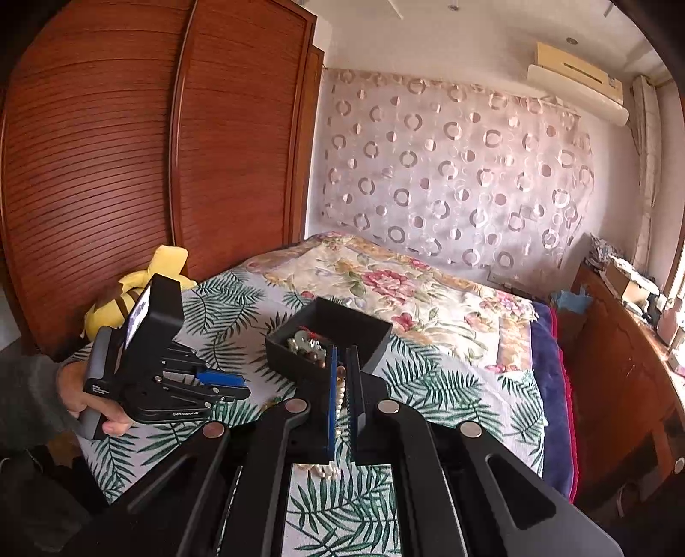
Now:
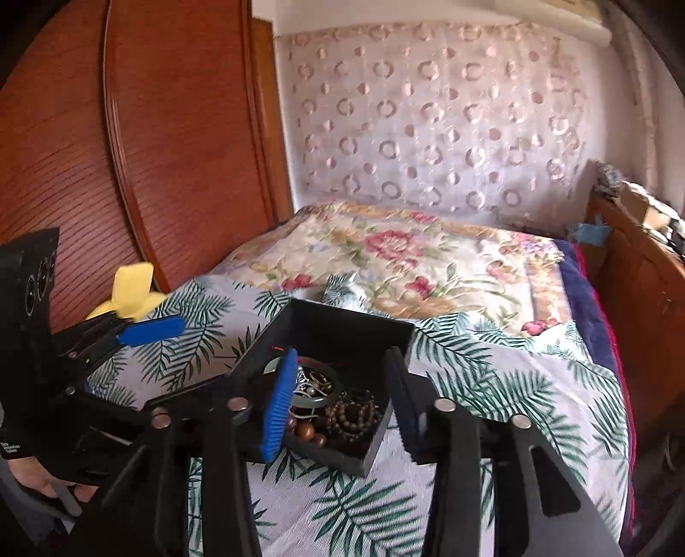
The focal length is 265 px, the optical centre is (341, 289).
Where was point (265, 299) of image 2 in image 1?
[291, 297]
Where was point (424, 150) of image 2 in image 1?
[434, 203]
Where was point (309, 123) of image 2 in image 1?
[335, 157]
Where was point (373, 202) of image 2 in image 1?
[378, 243]
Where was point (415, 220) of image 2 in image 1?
[412, 265]
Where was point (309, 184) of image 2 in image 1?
[324, 214]
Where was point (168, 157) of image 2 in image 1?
[214, 162]
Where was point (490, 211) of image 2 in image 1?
[483, 269]
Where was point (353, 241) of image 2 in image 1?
[355, 273]
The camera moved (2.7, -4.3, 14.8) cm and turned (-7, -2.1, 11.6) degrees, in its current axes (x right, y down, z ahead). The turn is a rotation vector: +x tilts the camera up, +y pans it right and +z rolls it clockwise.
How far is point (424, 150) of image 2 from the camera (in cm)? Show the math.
Same point in image 1: (434, 203)
Lens distortion: too large to triangulate
Depth ≈ 163.0 cm
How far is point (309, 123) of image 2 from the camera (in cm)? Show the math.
Same point in image 1: (335, 157)
Lens distortion: too large to triangulate
Depth ≈ 182.9 cm
